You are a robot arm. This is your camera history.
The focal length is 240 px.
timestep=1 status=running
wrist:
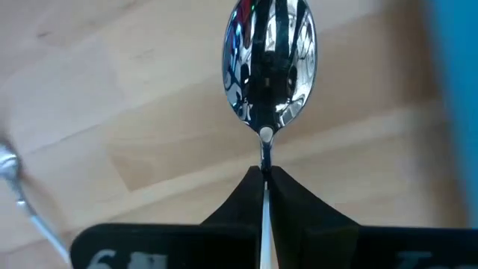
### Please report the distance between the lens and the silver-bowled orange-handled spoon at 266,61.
9.2 cm

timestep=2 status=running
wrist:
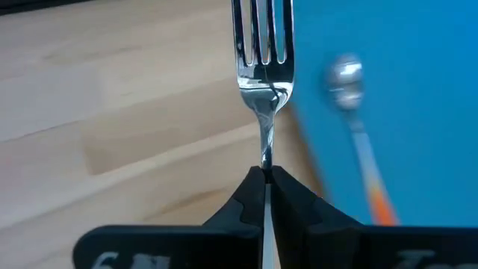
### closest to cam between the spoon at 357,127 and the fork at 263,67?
the fork

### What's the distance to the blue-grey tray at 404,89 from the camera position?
26.2 cm

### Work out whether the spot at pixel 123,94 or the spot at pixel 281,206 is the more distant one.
the spot at pixel 123,94

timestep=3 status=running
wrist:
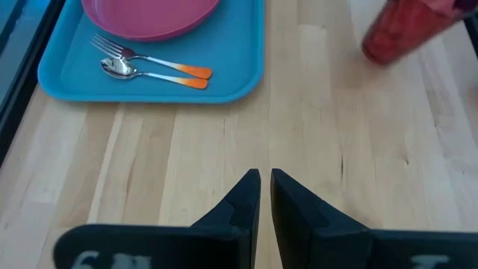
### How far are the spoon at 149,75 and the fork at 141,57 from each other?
4.0 cm

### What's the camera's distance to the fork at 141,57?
39.9 cm

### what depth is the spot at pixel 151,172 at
33.2 cm

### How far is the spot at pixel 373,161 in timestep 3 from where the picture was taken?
33.3 cm

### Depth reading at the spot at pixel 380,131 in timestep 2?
25.0 cm

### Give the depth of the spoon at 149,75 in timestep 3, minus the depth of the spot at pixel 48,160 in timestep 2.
20.2 cm

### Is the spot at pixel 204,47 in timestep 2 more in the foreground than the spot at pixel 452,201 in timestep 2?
yes

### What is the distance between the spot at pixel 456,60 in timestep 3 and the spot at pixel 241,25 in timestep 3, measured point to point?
35.9 cm

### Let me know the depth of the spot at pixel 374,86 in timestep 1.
11.7 cm

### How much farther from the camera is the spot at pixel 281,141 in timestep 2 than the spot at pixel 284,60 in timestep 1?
13.4 cm

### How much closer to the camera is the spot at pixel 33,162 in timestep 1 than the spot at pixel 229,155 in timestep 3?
17.9 cm

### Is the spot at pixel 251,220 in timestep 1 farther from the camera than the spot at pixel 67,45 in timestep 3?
no

